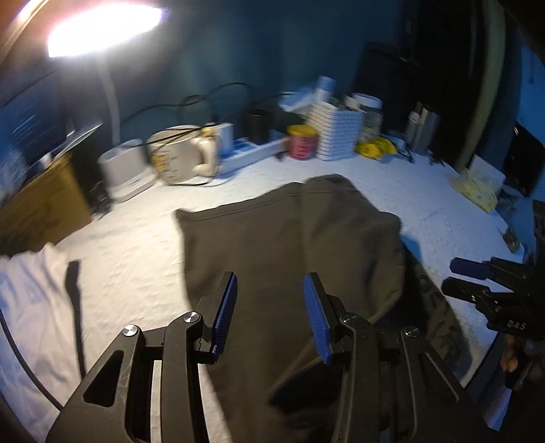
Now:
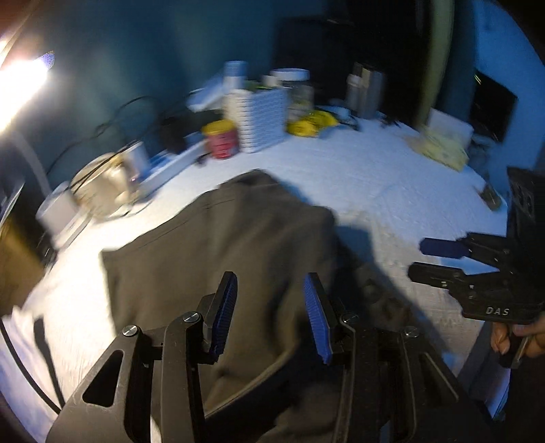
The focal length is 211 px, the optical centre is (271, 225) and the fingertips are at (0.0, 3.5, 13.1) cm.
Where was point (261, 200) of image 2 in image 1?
[347, 199]
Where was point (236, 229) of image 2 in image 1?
[329, 217]
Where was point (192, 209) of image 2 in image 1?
[279, 193]
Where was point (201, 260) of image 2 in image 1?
[290, 238]
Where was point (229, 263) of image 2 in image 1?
[321, 244]
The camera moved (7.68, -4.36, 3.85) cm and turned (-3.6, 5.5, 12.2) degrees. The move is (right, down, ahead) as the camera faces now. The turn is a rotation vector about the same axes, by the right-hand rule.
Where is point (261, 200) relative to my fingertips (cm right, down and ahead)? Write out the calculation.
Same point in image 1: (347, 199)
Lens distortion: too large to triangulate
Estimated depth ≈ 24.4 cm
Right of the camera = (x - centre x) · depth / focal length = (261 - 271) · 24.4 / 211 = -1.2 cm
Down from the camera = (y - centre y) · depth / focal length = (200 - 225) · 24.4 / 211 = -2.9 cm
From the fingertips = (right, down, depth) - fingertips = (-1.2, -2.9, 24.4) - (0.0, 3.5, 13.1) = (-1.2, -6.4, 11.3) cm
Between the fingers? no
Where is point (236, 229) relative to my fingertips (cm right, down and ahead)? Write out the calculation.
Same point in image 1: (329, 217)
Lens distortion: small
Without the rotation = (329, 217) rotated by (3.6, -5.5, -12.2) degrees = (304, 194)
Disparity in x = 304 - 236 = 68 px
Pixels from centre = 304 - 271 = 33 px
Depth = (focal length · move right - pixels from centre · move ahead) / disparity = (211 · 7.68 - 33 · 3.85) / 68 = (1620.48 - 127.05) / 68 = 1493.43 / 68 = 22.0 cm
Right of the camera = (x - centre x) · depth / focal length = (236 - 271) · 22.0 / 211 = -3.6 cm
Down from the camera = (y - centre y) · depth / focal length = (229 - 225) · 22.0 / 211 = 0.4 cm
From the fingertips = (right, down, depth) - fingertips = (-3.6, 0.4, 22.0) - (0.0, 3.5, 13.1) = (-3.6, -3.1, 8.9) cm
Between the fingers? no
